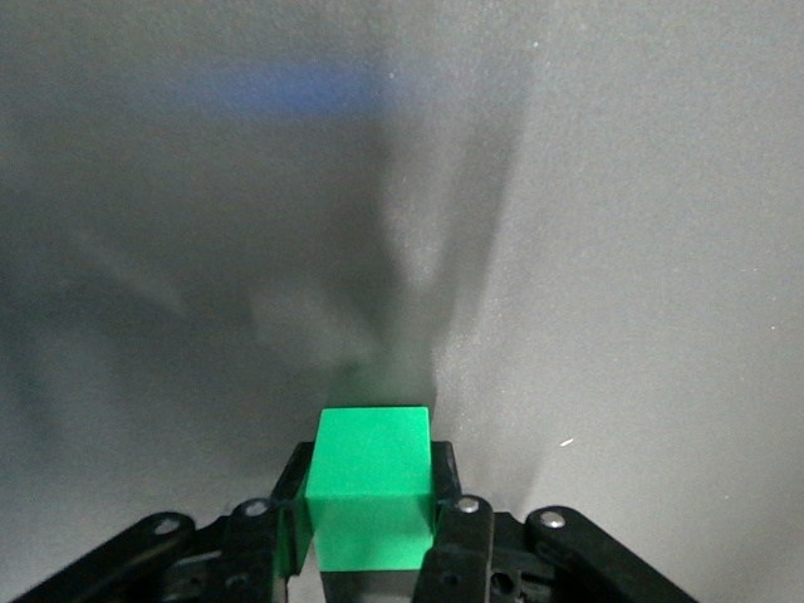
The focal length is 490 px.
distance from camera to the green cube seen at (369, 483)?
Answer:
Approx. 13.2cm.
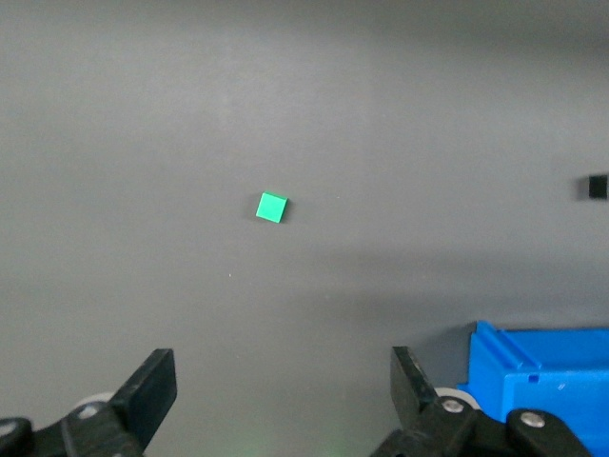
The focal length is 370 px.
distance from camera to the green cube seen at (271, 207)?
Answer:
Approx. 53.7cm.
